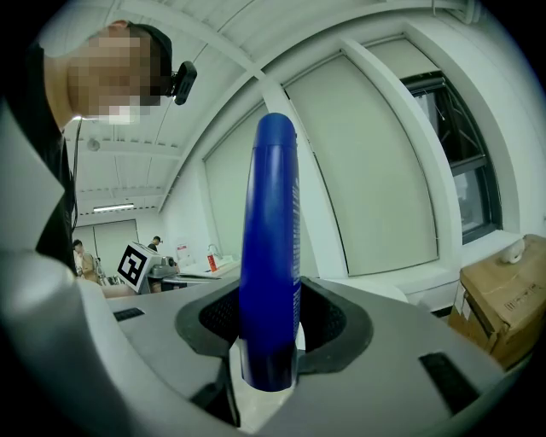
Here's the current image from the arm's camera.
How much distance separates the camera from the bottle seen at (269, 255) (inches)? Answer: 2.6 in, roughly.
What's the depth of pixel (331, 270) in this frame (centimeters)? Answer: 95.8 cm from the camera.
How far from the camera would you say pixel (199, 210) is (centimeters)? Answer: I'd estimate 207.5 cm.
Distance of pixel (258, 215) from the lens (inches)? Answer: Maybe 2.7 in.
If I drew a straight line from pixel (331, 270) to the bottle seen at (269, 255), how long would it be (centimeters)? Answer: approx 110.1 cm
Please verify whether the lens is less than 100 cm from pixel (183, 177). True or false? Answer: False
